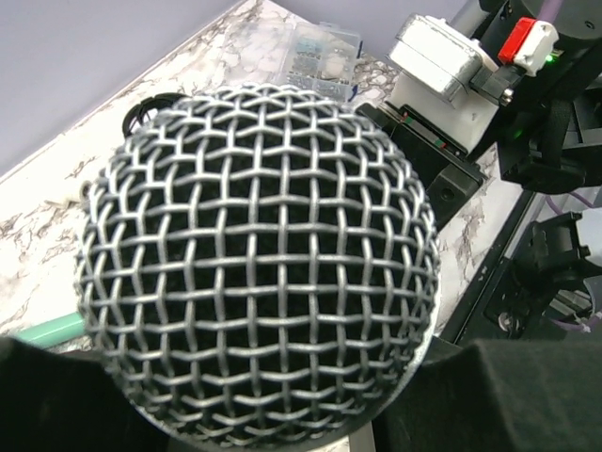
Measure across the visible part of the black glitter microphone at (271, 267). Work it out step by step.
Real size ~ 6.6 cm
Endpoints: (78, 267), (438, 267)
Size in pixels = 438 - 78 = 360 px
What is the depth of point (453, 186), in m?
0.20
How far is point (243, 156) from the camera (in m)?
0.06
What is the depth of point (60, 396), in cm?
3.1
